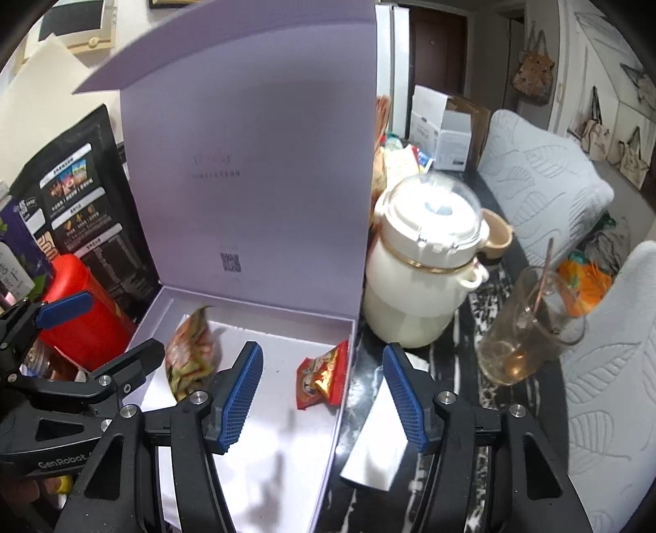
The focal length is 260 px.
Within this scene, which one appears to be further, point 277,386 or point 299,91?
point 277,386

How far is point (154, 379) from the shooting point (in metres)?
0.224

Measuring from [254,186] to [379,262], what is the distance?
0.108 m

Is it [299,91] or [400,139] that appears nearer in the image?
[299,91]

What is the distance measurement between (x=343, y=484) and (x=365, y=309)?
16.8cm

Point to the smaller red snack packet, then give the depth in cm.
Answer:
(324, 376), 18.5 cm

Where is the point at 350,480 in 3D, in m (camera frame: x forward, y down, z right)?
(0.151, 0.171, 0.019)

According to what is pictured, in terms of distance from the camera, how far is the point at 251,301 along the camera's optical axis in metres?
0.230

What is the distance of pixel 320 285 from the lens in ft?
0.662

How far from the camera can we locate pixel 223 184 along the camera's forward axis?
0.169m

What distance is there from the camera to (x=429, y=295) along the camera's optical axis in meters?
0.180

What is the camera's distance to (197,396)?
0.069 metres

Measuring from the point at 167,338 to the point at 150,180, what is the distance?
0.185 meters

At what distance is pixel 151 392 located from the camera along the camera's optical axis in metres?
0.212

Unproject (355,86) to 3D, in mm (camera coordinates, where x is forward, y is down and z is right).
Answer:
(118, -102, 16)

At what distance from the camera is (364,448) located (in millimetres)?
169

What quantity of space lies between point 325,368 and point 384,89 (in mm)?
796

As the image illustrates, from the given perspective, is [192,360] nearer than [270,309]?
Yes
